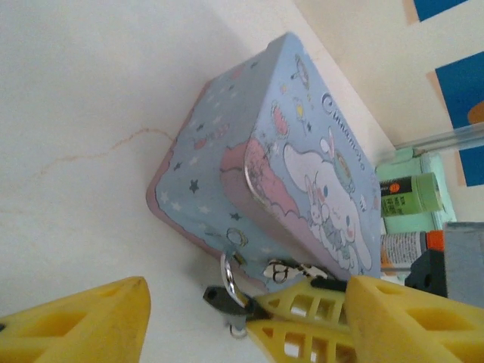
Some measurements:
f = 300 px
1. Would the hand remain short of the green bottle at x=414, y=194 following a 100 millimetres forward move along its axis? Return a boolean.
true
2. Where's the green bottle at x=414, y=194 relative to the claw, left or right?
right
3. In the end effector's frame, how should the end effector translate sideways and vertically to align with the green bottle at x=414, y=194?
right 208 millimetres, then down 108 millimetres
